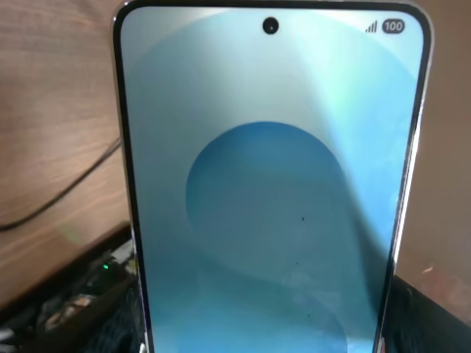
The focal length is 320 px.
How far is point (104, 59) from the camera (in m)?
0.264
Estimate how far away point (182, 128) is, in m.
0.078
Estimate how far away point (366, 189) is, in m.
0.082
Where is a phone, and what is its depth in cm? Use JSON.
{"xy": [270, 87], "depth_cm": 7.5}
